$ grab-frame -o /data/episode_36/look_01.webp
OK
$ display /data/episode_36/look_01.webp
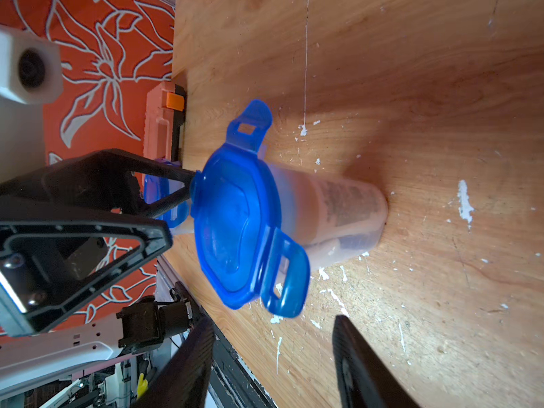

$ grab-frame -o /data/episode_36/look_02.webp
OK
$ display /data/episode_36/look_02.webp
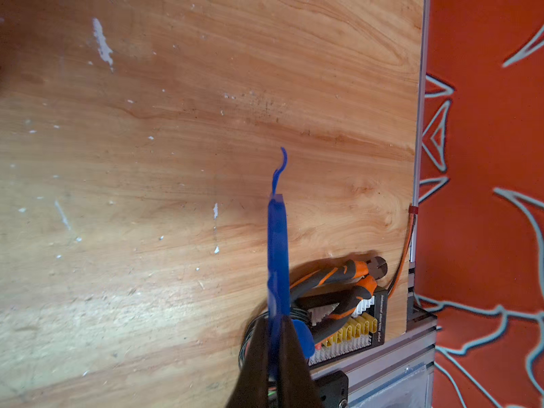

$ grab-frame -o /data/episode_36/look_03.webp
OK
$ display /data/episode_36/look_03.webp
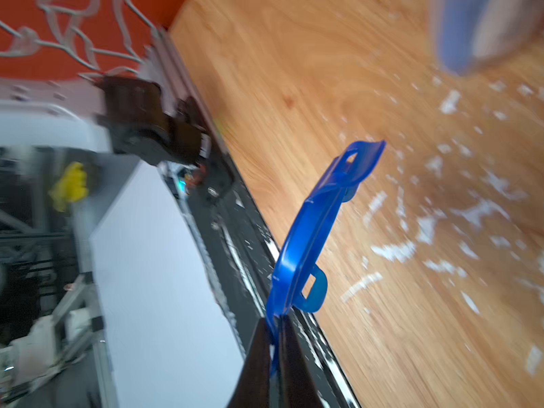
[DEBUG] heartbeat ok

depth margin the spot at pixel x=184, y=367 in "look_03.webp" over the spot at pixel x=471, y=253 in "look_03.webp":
19 centimeters
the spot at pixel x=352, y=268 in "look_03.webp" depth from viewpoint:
25 centimeters
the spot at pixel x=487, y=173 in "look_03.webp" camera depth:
19 centimeters
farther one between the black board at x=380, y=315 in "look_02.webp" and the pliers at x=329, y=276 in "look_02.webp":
The black board
